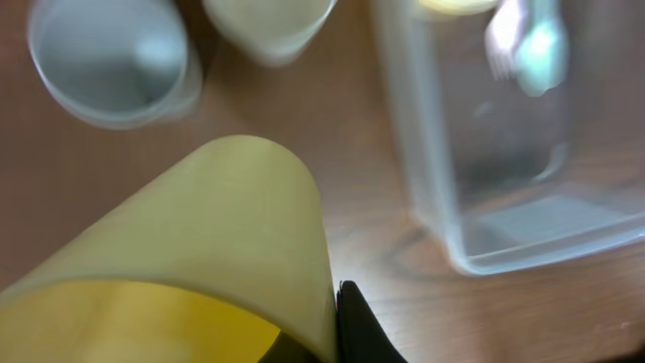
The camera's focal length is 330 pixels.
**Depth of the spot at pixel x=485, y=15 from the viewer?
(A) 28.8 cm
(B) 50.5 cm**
A

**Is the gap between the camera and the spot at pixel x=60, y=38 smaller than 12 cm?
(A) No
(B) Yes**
A

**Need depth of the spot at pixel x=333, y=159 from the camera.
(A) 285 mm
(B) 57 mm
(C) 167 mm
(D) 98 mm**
A

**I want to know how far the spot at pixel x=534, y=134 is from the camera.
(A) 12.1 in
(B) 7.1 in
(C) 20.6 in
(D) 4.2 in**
A

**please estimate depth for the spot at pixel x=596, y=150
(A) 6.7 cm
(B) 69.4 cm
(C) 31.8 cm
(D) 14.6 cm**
C

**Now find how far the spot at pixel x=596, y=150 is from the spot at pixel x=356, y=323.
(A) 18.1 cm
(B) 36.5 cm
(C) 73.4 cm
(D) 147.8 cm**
B

